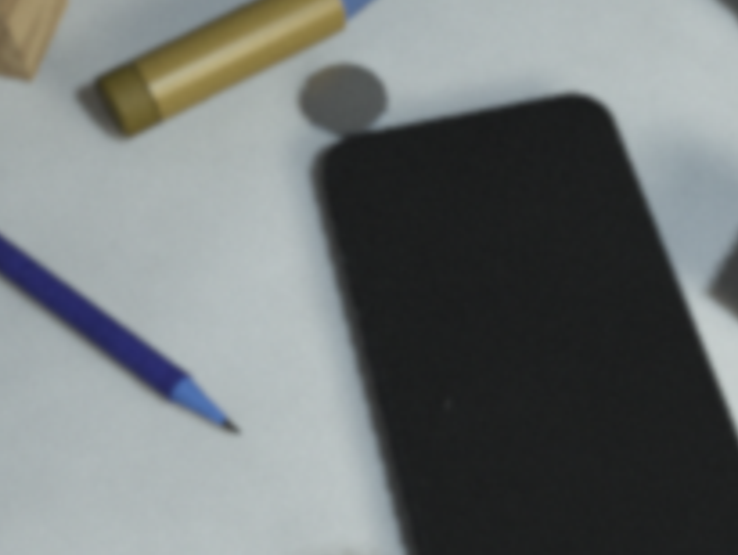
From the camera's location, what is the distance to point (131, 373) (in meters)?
0.282

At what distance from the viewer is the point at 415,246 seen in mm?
293

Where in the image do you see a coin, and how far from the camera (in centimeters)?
(343, 99), 32.3 centimeters

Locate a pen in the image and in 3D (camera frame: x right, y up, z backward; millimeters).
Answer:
(12, 261), at (-84, 4, -293)

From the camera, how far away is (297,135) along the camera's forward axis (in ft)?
1.050

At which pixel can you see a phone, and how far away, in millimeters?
(552, 430), 270 millimeters

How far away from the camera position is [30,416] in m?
0.282

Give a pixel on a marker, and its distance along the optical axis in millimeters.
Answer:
(246, 41), 315 millimeters
